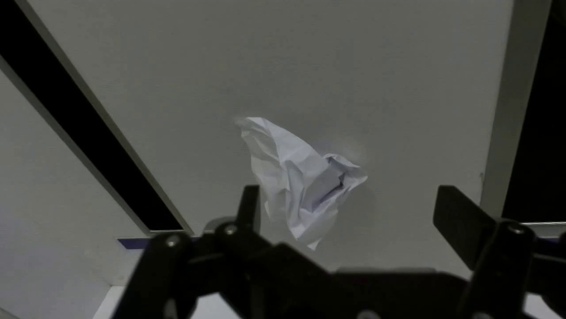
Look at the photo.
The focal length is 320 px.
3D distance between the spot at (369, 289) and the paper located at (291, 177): 6.7 in
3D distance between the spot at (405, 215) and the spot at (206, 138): 7.8 in
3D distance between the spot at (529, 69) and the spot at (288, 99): 6.1 in
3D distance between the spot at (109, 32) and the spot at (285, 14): 5.0 in
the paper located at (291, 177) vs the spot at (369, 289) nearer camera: the spot at (369, 289)
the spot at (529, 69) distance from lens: 7.9 in
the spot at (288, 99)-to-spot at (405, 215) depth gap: 2.7 in
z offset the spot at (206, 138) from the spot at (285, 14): 3.2 in
